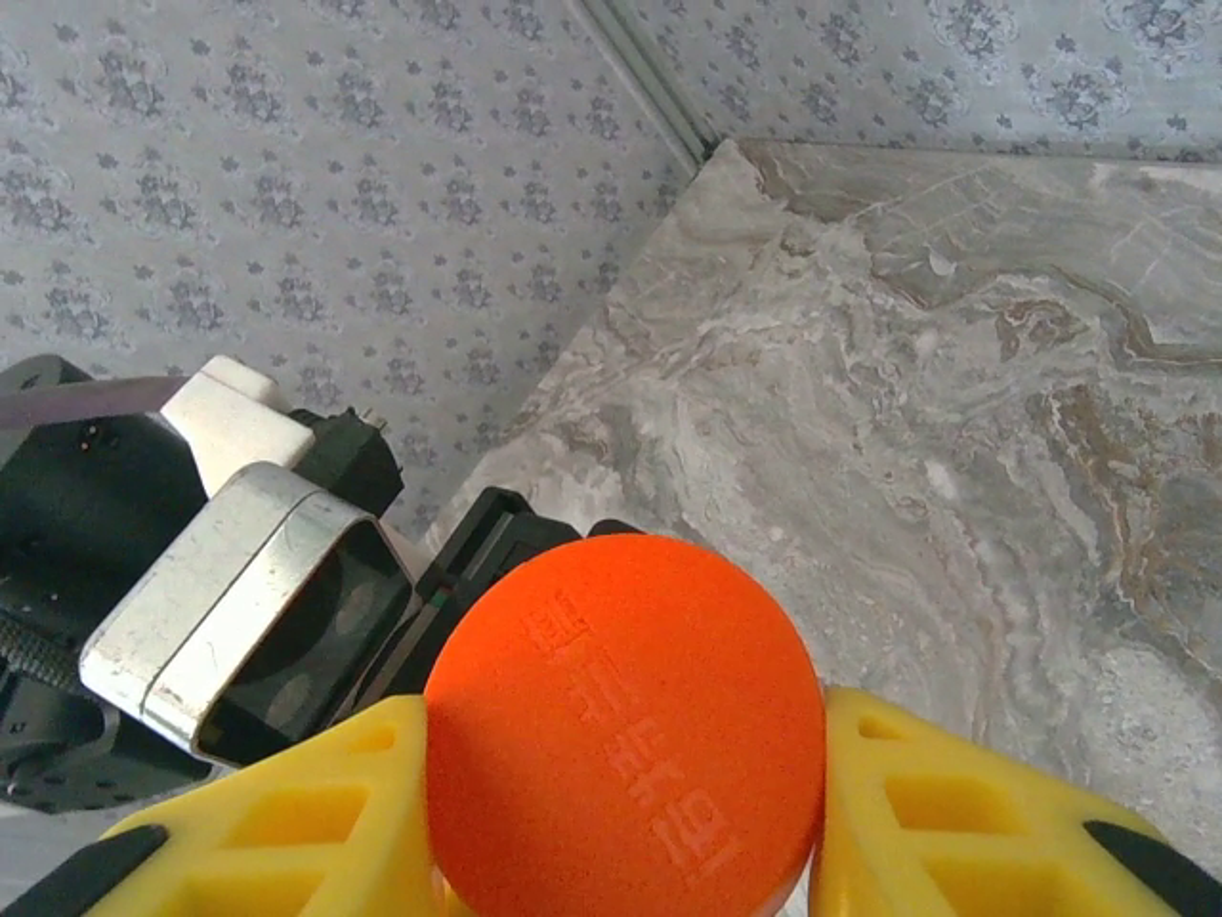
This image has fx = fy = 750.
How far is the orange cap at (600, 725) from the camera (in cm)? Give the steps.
Actual size ≈ 4.2 cm
Opposite edges: (430, 725), (823, 725)
Apparent size = 823 − 430 = 393 px
Depth = focal length × actual size / apparent size = 750 × 4.2 / 393 = 8.0 cm
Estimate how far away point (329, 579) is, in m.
0.121
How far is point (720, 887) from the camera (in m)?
0.070
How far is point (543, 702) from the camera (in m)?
0.080
